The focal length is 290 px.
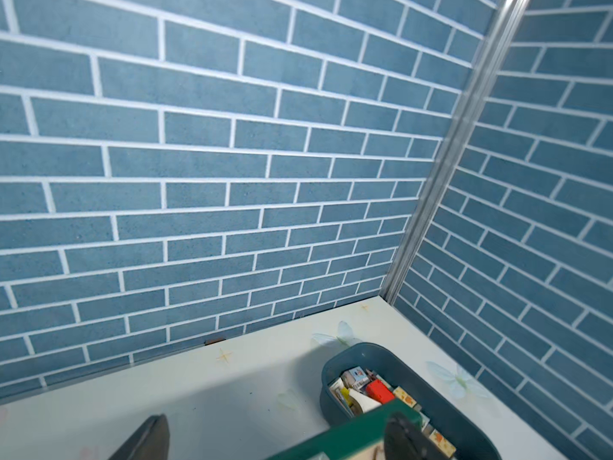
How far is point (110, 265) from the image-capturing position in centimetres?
36.6

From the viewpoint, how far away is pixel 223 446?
37.2 centimetres

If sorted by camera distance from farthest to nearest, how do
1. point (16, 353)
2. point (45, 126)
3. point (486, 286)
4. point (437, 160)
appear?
point (437, 160), point (486, 286), point (16, 353), point (45, 126)

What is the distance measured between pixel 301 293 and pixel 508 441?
436mm

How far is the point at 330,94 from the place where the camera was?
45.8 cm

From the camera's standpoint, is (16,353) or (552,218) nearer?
(16,353)

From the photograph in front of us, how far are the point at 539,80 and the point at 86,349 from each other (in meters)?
0.850

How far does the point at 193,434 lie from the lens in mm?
376

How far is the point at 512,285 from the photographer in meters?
0.596

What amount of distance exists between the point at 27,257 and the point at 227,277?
27.7 cm

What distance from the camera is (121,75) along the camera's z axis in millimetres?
300

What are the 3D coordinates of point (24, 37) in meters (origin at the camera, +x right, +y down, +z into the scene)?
(-0.256, -0.163, 0.248)

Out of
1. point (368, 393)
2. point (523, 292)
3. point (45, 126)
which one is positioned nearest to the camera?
point (45, 126)

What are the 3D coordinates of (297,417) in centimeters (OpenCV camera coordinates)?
(-1.5, 28.1, 43.8)

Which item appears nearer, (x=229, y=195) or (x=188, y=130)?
(x=188, y=130)

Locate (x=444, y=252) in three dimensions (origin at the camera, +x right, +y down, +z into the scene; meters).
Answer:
(0.314, 0.054, 0.705)

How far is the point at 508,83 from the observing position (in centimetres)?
59.2

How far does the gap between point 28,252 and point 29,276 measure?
33mm

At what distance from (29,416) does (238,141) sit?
458 mm

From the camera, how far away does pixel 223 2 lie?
1.082 feet

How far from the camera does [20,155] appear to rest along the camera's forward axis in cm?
27.3

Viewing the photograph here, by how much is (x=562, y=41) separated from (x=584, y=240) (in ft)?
0.978
